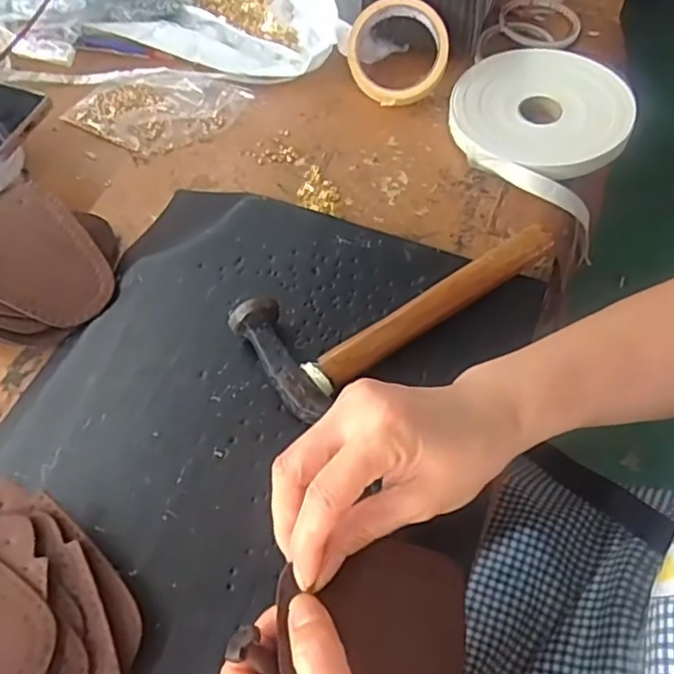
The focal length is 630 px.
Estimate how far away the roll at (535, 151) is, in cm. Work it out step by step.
Edges: (449, 99), (589, 221)
True size across the line of sight ≈ 17.0 cm
Size in the image = √((589 - 449)² + (221 - 99)²) = 186 px
Distance from the camera = focal length · true size / size in the image = 630 · 17.0 / 186 = 57.6 cm
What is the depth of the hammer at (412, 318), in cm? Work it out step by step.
Edges: (286, 409), (540, 227)
True size across the line of sight ≈ 22.6 cm
Size in the image = √((540 - 286)² + (409 - 227)²) = 312 px
Distance from the camera = focal length · true size / size in the image = 630 · 22.6 / 312 = 45.6 cm
